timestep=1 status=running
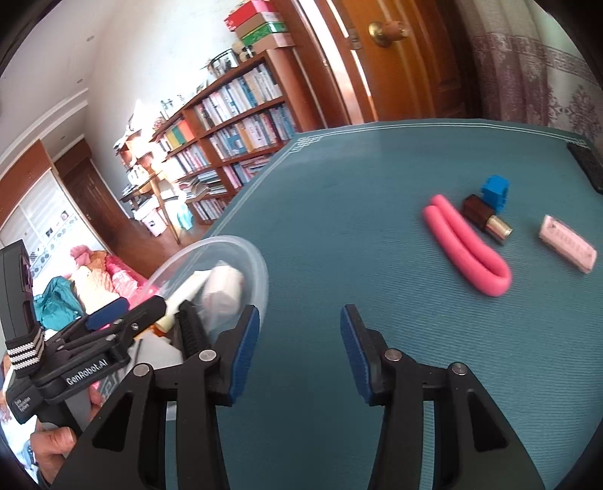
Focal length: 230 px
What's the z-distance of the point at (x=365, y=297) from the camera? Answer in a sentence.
The camera is 180 mm from the point at (x=365, y=297).
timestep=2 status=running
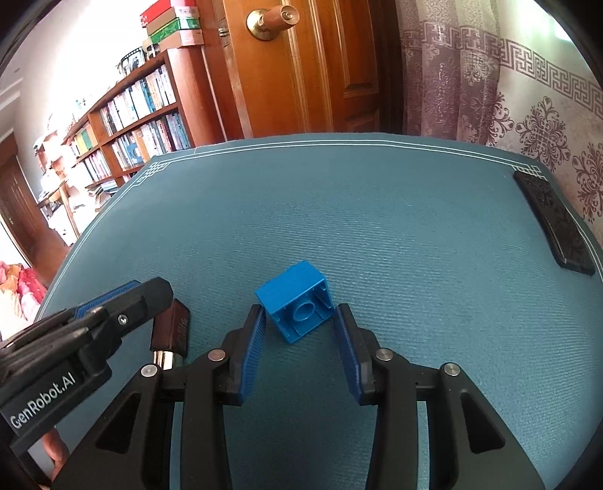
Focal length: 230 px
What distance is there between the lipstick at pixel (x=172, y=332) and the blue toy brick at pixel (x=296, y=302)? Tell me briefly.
77 mm or so.
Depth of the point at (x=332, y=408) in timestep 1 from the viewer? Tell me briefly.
Approximately 129 mm.
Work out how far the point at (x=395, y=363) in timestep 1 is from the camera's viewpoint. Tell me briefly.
Approximately 69 mm.
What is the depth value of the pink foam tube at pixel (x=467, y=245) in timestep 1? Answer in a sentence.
It's roughly 155 mm from the lens.
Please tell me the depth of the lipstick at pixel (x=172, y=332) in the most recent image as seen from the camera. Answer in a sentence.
The camera is 116 mm from the lipstick at pixel (x=172, y=332) in the most recent image.
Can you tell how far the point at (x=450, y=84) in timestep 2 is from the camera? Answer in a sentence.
The point at (x=450, y=84) in timestep 2 sits about 251 mm away.
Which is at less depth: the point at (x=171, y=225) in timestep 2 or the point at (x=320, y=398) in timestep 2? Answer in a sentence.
It looks like the point at (x=320, y=398) in timestep 2 is nearer.
